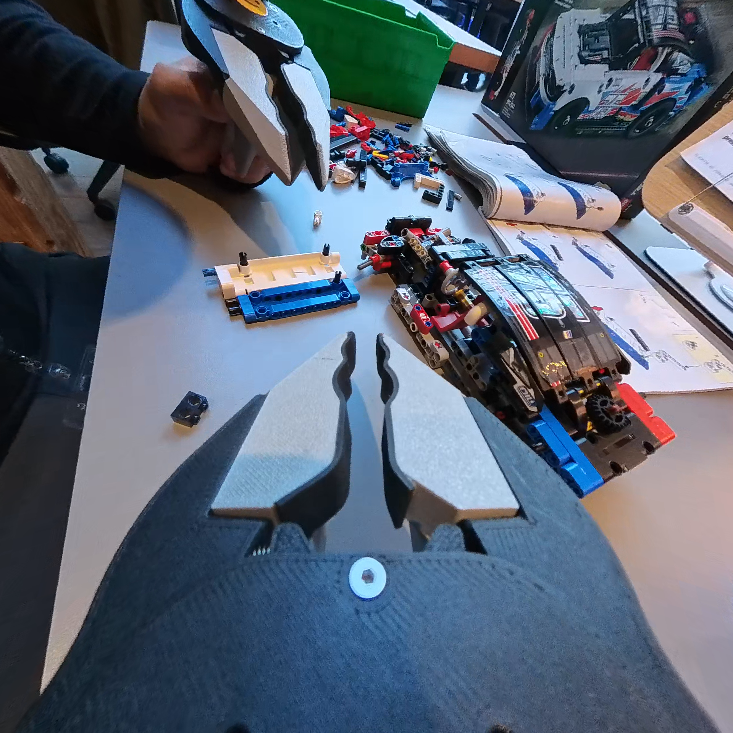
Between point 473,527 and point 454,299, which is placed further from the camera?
point 454,299

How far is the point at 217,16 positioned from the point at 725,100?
559 mm

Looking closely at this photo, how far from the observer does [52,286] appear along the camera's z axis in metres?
0.27

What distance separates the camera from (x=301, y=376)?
0.10 meters

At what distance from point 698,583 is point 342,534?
21.2cm

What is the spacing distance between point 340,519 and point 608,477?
0.441 ft

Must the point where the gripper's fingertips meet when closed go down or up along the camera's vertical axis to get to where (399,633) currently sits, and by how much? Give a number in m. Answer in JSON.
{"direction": "down", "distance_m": 0.052}

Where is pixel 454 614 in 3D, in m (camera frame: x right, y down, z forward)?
(0.013, 0.037, 0.046)

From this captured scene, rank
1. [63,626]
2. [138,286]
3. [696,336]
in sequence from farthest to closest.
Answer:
[696,336]
[138,286]
[63,626]

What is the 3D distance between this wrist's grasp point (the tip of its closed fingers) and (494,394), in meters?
0.10

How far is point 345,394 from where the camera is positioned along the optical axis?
11.7cm

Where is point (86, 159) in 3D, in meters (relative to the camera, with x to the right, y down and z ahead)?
(-1.284, -0.950, 1.413)

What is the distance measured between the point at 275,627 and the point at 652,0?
76.1 cm

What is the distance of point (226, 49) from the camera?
18.5 cm

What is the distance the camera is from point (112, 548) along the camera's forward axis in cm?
13.0

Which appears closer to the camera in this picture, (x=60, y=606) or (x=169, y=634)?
(x=169, y=634)

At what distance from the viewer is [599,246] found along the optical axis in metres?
0.40

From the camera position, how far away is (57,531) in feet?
0.64

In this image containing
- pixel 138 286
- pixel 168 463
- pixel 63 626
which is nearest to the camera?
pixel 63 626

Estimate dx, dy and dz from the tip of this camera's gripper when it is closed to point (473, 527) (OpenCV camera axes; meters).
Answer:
(0.022, 0.046, -0.092)

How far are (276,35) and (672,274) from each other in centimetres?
52.1

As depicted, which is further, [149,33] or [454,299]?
[149,33]

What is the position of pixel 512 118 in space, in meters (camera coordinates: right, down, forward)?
(0.304, -0.517, 0.641)

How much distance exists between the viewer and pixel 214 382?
0.18 metres

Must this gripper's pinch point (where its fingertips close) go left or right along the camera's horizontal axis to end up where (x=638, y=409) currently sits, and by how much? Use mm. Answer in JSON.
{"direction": "right", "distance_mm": 163}

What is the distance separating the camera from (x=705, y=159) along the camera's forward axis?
0.34 meters

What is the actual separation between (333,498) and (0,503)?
0.27m
